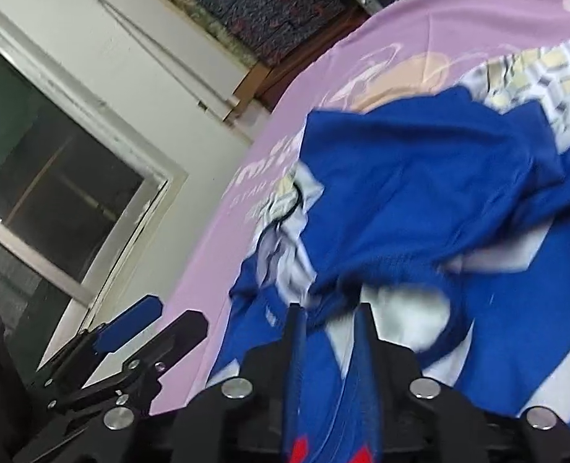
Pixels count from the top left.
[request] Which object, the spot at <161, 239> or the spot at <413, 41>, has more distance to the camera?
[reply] the spot at <161, 239>
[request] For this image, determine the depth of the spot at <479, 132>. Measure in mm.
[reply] approximately 204 mm
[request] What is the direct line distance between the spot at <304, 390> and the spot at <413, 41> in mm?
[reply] approximately 469 mm
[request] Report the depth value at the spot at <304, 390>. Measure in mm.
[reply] approximately 236 mm
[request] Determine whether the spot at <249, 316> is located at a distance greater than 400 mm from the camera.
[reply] nope
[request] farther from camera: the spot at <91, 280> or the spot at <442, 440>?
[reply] the spot at <91, 280>
